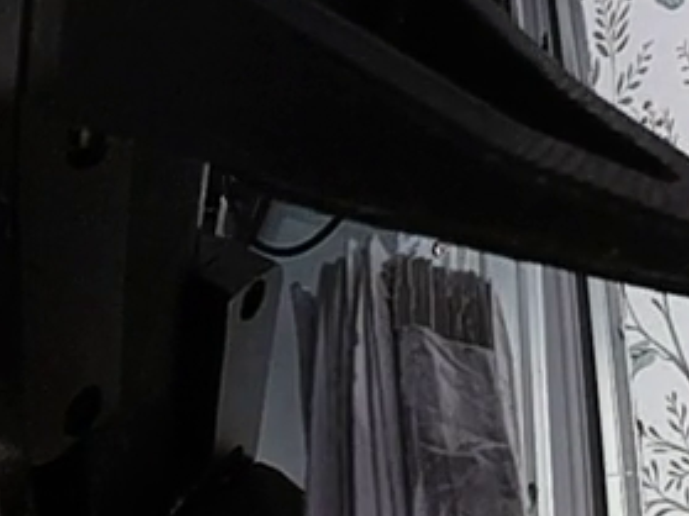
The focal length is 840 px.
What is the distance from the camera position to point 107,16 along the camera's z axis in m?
0.07

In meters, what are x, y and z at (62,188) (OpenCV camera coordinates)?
(-0.031, -0.007, 0.089)

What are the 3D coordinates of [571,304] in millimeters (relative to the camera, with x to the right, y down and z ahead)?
(94, 20, 340)

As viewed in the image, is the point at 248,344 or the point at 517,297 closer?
the point at 248,344

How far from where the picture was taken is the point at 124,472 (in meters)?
0.14

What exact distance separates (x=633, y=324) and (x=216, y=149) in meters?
0.26

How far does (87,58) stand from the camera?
2.89 inches

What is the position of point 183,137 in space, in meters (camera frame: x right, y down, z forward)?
(-0.015, -0.011, 0.076)

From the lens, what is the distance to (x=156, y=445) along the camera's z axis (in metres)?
0.14

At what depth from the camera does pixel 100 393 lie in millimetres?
110

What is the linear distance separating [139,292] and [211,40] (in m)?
0.05

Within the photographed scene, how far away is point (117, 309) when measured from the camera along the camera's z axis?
4.20 inches

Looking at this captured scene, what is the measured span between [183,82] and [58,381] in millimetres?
46

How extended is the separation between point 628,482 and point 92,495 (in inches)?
8.28

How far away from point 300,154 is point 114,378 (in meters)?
0.05

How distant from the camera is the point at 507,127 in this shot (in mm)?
78

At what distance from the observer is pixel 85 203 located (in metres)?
0.09

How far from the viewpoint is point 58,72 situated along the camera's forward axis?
0.07m
